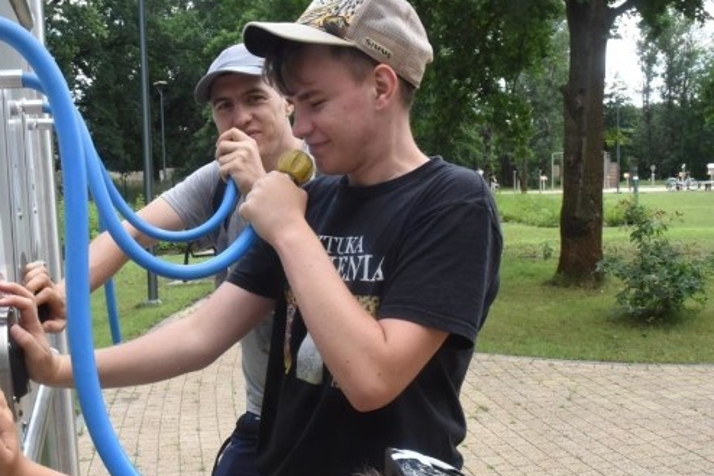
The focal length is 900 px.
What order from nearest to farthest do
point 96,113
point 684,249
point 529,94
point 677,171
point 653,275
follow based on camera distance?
point 653,275 < point 684,249 < point 96,113 < point 529,94 < point 677,171

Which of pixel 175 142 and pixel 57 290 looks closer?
pixel 57 290

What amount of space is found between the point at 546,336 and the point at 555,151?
5905cm

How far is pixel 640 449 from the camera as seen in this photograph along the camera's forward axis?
19.1 ft

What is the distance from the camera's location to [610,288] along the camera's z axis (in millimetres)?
12135

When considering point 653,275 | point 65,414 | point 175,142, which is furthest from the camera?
point 175,142

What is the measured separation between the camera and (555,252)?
660 inches

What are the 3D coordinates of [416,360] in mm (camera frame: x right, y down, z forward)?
(90, 188, 1384)

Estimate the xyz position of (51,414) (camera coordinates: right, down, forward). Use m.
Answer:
(-0.89, 0.51, 2.54)

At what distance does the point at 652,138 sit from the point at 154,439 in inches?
2960

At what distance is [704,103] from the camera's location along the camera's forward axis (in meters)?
14.0

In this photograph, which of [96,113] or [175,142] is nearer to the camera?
[96,113]

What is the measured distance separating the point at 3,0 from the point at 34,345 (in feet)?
2.54

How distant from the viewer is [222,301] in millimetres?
1747

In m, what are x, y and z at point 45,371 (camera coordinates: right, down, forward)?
(-0.49, 0.21, 1.39)

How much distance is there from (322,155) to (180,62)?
126 feet

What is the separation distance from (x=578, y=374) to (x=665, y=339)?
1.81m

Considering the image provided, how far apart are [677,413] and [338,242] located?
579 centimetres

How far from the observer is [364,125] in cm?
153

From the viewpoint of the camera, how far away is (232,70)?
228cm

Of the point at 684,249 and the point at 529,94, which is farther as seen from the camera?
the point at 529,94

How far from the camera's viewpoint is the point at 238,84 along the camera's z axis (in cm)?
234

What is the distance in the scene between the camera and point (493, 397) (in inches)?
285
